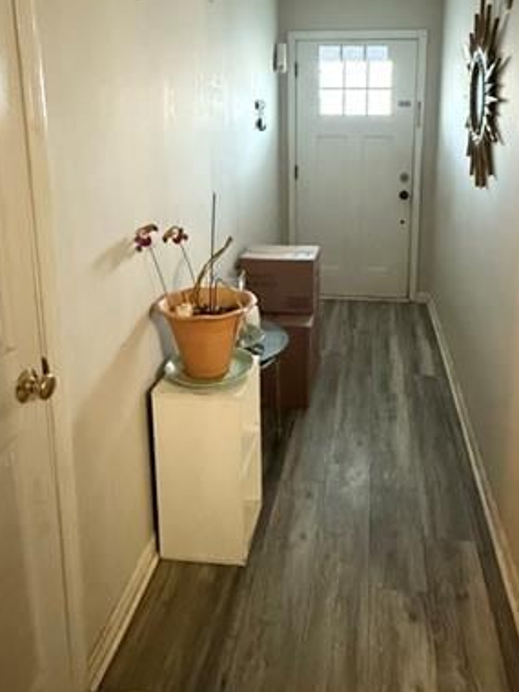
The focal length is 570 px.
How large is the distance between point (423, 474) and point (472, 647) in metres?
0.79

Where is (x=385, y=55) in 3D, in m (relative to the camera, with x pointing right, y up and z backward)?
(0.94, 2.17, -3.85)

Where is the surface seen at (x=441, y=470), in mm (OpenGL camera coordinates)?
(790, -499, -2566)

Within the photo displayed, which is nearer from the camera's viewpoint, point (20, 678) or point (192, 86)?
point (20, 678)

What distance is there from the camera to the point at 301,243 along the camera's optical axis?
458cm

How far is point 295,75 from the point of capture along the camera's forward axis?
404cm

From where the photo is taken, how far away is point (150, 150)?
1820 mm

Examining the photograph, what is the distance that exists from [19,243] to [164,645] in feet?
4.20

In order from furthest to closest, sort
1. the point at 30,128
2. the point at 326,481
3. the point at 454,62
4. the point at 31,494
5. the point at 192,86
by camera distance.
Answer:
the point at 454,62 → the point at 326,481 → the point at 192,86 → the point at 31,494 → the point at 30,128

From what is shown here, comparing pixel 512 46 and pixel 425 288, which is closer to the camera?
pixel 512 46

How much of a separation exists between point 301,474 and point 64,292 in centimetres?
149

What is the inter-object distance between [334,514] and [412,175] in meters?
2.75

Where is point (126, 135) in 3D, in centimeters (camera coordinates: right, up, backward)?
(-39, 63, -164)

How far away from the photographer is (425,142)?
4.05m

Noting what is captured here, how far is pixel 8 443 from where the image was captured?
4.27 ft

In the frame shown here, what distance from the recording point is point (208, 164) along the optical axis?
8.06 ft

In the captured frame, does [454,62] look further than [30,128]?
Yes

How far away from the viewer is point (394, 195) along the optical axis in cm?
422

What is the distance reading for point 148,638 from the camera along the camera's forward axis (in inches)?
76.7

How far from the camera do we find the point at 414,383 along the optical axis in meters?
3.27

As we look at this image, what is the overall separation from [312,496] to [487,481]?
0.69m

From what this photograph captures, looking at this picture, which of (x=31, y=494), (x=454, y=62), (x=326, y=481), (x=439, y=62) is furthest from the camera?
(x=439, y=62)

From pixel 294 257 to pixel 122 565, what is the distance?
5.44 ft
